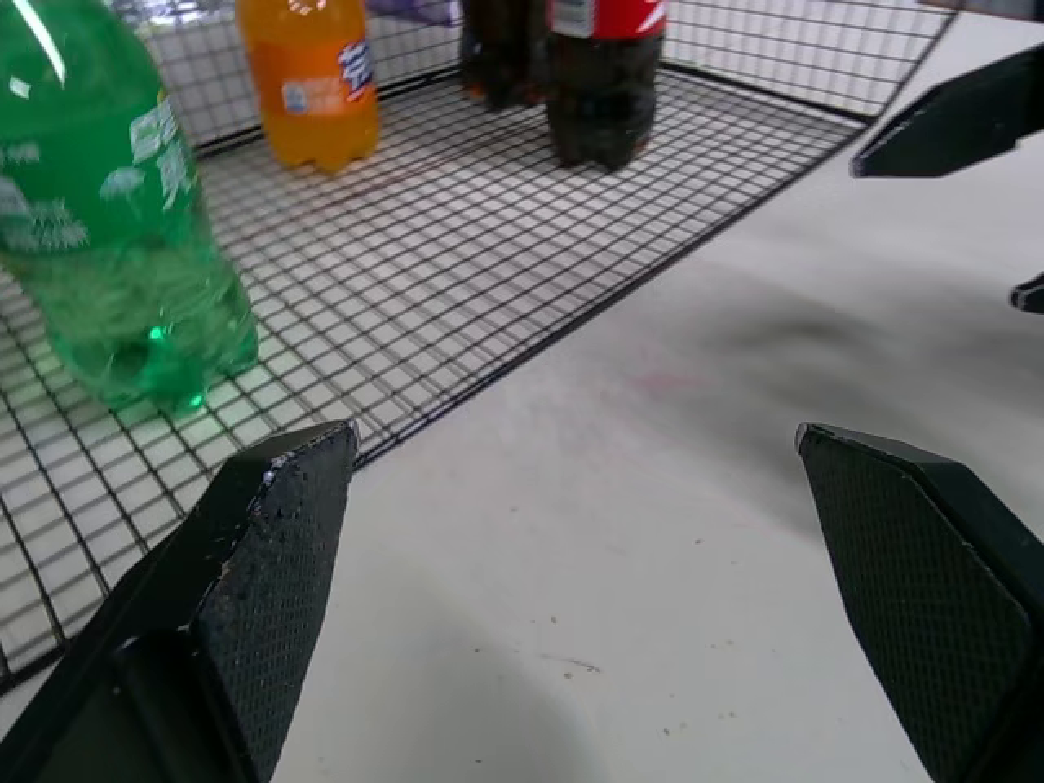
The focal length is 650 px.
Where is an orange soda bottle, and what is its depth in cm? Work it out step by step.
Pixel: (305, 44)
Edge pixels: (257, 90), (372, 74)
Size in pixels = sqrt((372 - 257)**2 + (90 - 74)**2) = 116 px
Physical size ~ 5.6 cm
Distance from the camera = focal length * physical size / size in pixels = 650 * 5.6 / 116 = 31.4 cm
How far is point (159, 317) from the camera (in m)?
0.195
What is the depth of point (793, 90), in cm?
41.4
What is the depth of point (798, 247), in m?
0.286
